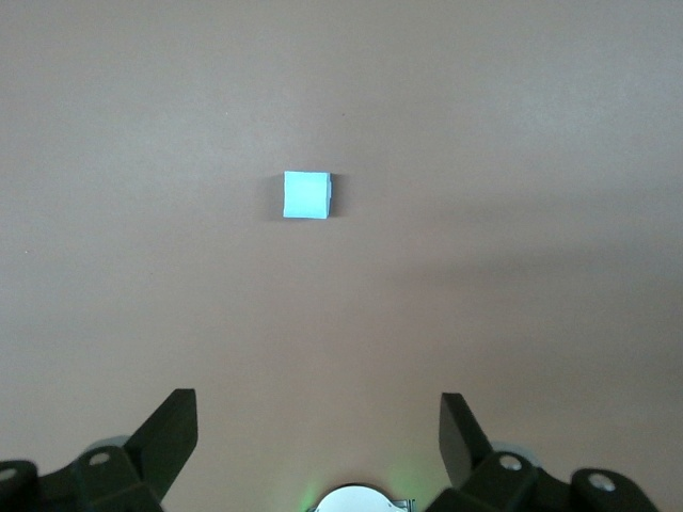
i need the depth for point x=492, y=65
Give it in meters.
Roughly 0.572m.
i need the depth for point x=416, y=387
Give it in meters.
Roughly 0.672m.
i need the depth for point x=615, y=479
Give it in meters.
Roughly 0.096m.
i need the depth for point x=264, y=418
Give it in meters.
Roughly 0.687m.
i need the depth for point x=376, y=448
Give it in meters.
Roughly 0.696m.
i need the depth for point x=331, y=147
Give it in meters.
Roughly 0.598m.
